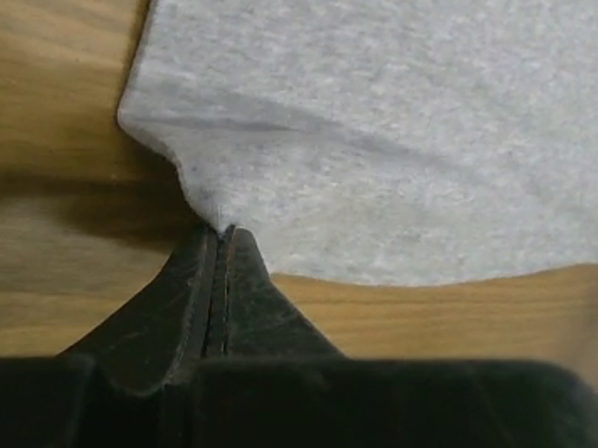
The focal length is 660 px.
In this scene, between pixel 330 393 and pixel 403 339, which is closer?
pixel 330 393

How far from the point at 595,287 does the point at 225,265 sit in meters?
0.423

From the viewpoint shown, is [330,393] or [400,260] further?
[400,260]

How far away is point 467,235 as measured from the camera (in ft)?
0.993

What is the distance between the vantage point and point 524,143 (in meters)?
0.305

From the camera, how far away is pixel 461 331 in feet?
1.153

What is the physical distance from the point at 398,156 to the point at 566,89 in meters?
0.120

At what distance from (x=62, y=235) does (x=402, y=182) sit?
0.130m

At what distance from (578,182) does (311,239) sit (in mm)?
203

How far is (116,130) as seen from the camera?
6.15 inches

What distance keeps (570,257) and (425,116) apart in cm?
20.6

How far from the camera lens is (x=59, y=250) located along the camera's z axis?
0.528ft

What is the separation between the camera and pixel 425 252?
0.922 feet

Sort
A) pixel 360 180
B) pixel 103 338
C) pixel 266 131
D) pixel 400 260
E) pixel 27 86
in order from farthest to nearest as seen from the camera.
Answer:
pixel 400 260
pixel 360 180
pixel 266 131
pixel 27 86
pixel 103 338

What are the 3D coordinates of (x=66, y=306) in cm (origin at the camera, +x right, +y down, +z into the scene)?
(-6.1, 2.2, 17.0)

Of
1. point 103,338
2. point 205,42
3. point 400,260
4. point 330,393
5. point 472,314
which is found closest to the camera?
point 330,393

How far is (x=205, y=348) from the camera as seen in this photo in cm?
8.5

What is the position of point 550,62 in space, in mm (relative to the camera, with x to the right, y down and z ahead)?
(110, -71, 291)

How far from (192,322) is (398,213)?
0.566 ft

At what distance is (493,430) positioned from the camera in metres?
0.034

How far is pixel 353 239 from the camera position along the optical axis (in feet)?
0.785

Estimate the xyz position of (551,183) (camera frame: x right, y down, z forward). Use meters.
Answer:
(0.127, -0.021, 0.340)
